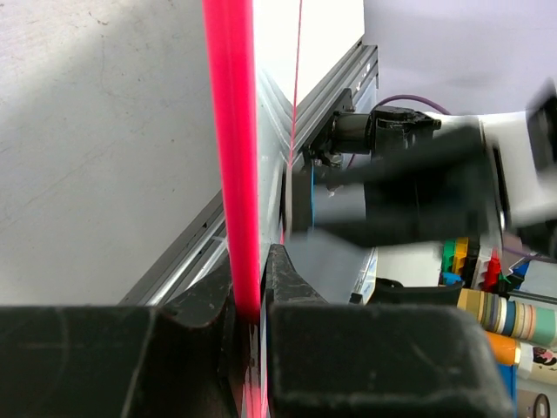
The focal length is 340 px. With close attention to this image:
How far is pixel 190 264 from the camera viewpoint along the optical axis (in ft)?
0.986

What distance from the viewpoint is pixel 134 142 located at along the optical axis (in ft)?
0.753

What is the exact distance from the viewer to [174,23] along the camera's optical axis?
9.64 inches

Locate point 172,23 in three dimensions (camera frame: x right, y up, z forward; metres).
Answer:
(-0.071, 0.135, 0.243)

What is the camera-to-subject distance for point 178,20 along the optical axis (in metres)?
0.248

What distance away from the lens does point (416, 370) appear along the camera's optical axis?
0.098ft

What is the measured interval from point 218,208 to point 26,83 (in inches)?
7.13

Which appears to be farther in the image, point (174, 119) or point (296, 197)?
point (174, 119)

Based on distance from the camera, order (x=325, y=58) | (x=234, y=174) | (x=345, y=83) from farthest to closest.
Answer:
(x=345, y=83) > (x=325, y=58) > (x=234, y=174)

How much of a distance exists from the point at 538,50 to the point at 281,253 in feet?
2.371

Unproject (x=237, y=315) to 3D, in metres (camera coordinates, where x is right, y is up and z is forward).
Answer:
(-0.008, -0.025, 0.081)

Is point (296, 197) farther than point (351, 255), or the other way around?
point (351, 255)

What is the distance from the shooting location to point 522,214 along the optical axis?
19.7 cm

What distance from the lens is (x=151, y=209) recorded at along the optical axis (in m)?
0.251

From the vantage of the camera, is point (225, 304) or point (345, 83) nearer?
point (225, 304)

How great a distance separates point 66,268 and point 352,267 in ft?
2.344

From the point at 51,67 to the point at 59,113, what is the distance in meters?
0.023

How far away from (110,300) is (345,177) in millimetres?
181

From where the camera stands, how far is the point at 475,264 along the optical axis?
8.656 feet

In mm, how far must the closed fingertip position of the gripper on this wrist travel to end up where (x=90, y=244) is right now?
125

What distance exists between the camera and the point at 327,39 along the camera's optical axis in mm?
492

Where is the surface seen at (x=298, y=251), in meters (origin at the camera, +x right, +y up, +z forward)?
(0.041, -0.059, 0.516)

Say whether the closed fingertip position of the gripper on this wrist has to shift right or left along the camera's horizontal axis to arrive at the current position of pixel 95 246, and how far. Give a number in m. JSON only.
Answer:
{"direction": "left", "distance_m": 0.107}

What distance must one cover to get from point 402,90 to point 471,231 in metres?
0.631

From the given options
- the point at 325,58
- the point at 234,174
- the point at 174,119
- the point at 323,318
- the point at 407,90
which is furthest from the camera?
the point at 407,90

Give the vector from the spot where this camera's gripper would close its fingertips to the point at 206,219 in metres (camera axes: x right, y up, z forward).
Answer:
(-0.054, 0.011, 0.161)

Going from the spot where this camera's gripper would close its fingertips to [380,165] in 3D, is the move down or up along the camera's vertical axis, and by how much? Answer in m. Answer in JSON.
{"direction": "up", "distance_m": 0.049}
